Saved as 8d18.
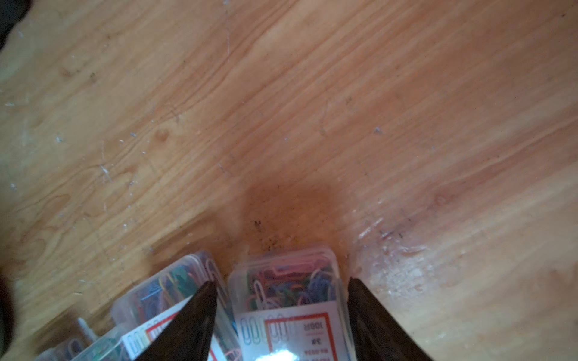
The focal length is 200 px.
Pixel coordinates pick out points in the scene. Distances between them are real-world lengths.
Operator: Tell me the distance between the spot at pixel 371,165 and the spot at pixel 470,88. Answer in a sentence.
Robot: The spot at pixel 371,165 and the spot at pixel 470,88 sit about 57 mm from each other.
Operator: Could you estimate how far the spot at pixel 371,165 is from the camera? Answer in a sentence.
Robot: The spot at pixel 371,165 has a depth from the camera of 106 mm.
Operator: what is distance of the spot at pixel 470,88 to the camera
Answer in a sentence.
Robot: The depth at the spot at pixel 470,88 is 98 mm.
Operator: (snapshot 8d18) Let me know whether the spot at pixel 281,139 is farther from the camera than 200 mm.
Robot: no
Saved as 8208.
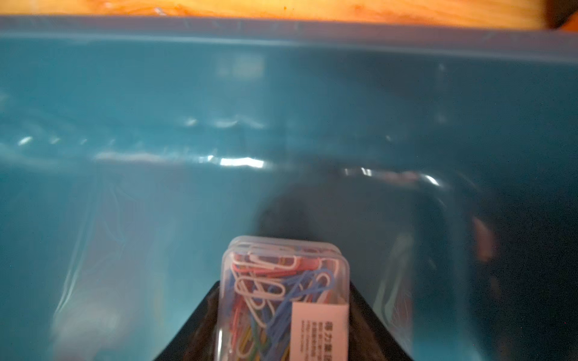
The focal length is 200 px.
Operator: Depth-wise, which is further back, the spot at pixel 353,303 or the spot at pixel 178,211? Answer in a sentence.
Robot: Of the pair the spot at pixel 353,303 and the spot at pixel 178,211, the one farther out is the spot at pixel 178,211.
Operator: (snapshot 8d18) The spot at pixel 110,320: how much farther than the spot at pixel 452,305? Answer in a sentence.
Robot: The depth gap between the spot at pixel 452,305 and the farther spot at pixel 110,320 is 34 mm.
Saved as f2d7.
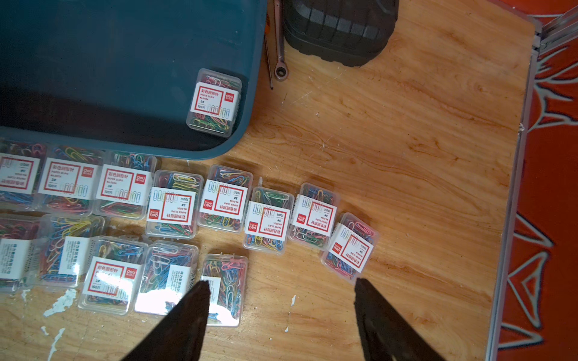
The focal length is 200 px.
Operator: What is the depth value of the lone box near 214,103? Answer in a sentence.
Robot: The estimated depth of the lone box near 214,103 from the camera is 239 mm.
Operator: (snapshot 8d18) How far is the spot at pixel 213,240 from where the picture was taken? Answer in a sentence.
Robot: The z-distance from the camera to the spot at pixel 213,240 is 122 mm.
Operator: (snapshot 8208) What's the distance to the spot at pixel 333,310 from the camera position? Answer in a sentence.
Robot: Measured from the camera, the spot at pixel 333,310 is 69 mm away.
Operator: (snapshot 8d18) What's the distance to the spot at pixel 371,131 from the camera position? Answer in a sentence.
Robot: Measured from the camera, the spot at pixel 371,131 is 106 mm away.
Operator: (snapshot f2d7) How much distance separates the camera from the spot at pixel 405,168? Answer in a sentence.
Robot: The camera's distance to the spot at pixel 405,168 comes out to 300 mm.
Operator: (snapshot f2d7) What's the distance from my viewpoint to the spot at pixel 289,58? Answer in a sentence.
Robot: The photo places the spot at pixel 289,58 at a depth of 290 mm.
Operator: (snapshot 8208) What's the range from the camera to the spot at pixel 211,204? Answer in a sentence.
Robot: From the lens, the spot at pixel 211,204 is about 118 mm away.
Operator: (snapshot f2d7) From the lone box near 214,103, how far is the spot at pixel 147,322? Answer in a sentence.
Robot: The spot at pixel 147,322 lies at a distance from the lone box near 214,103 of about 252 mm.
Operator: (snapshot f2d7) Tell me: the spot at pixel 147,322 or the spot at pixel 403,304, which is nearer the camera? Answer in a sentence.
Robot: For the spot at pixel 147,322 versus the spot at pixel 403,304, closer to the camera is the spot at pixel 147,322.
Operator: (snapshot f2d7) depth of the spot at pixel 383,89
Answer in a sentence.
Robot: Along the camera's viewing axis, the spot at pixel 383,89 is 307 mm out.
